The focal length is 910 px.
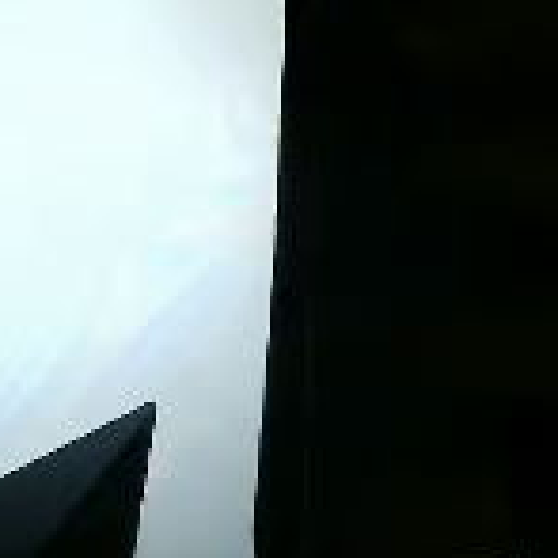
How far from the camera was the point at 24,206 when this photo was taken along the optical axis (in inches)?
6.56

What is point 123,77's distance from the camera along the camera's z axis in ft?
0.550

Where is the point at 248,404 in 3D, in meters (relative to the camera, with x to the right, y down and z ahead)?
(-0.006, 0.027, 0.195)

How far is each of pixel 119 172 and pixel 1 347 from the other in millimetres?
39

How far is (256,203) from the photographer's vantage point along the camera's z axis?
0.185 m

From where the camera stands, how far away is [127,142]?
171 mm

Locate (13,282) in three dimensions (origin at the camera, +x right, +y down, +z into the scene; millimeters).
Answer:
(-49, 1, 169)

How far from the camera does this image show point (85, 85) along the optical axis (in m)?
0.166

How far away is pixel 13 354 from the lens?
0.560ft

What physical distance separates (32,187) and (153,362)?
0.138 ft

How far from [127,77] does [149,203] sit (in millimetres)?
24

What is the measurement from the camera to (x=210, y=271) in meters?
0.184

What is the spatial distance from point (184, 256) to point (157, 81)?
0.034 metres

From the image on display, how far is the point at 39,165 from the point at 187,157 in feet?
0.091

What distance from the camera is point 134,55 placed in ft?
0.550

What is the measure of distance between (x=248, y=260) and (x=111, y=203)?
0.101ft

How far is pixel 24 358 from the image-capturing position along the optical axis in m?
0.172

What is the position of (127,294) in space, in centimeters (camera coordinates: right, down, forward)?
(-2.9, 0.3, 17.8)
